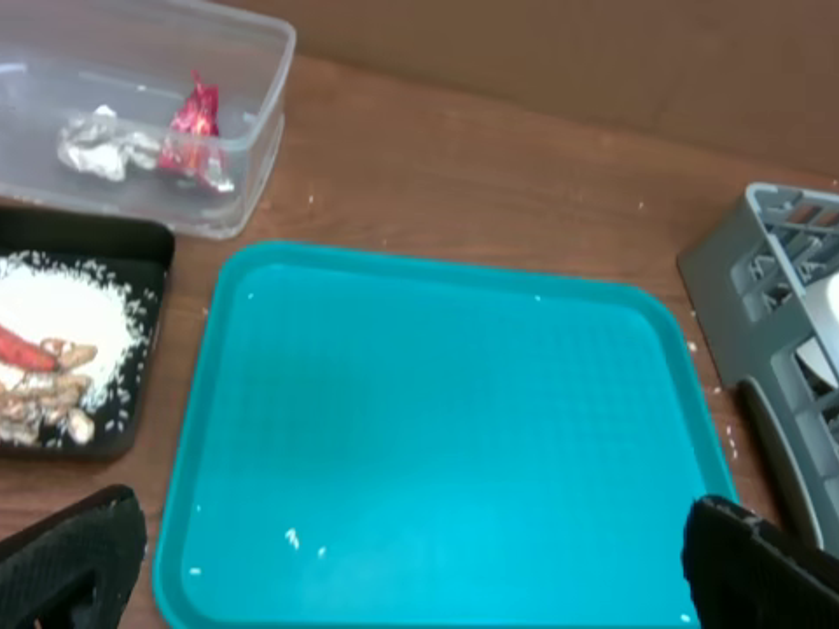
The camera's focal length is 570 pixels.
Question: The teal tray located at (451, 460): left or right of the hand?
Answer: right

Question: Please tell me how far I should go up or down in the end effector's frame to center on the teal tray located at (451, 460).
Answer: down 0.206 metres

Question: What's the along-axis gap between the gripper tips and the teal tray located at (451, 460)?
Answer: 0.258 metres

